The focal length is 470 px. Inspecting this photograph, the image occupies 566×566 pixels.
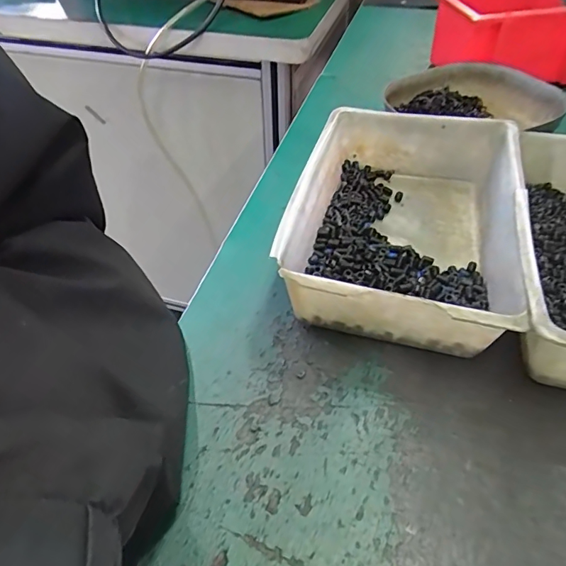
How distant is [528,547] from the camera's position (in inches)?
7.97

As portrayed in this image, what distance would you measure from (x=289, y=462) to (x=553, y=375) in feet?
0.471

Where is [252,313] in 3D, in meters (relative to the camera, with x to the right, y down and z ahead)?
(-0.020, 0.020, 0.305)

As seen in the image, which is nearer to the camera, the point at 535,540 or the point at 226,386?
the point at 535,540

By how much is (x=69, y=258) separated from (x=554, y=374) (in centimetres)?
26.1

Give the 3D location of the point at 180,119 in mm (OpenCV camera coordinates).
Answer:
(-162, -259, 737)

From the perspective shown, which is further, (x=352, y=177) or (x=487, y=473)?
(x=352, y=177)

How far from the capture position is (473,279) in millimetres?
302

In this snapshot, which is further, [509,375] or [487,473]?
[509,375]

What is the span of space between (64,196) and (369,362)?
0.200 m

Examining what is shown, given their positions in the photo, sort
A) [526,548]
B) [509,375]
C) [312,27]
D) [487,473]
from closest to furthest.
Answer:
[526,548] < [487,473] < [509,375] < [312,27]

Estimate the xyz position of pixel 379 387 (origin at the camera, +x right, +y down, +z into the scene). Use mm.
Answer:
(54, 59, 262)

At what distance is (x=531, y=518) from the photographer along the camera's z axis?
0.212 metres

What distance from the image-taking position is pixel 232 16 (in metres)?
0.660

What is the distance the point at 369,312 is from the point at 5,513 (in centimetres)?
18.7

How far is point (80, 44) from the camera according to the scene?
0.682m

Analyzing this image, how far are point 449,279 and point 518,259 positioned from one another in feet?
0.188

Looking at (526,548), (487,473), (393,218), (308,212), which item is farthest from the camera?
(393,218)

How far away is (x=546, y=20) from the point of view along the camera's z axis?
44.2 centimetres

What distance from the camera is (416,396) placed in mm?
257

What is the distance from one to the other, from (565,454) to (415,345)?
0.089 m

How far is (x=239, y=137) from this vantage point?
2.511 ft

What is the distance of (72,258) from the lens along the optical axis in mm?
248
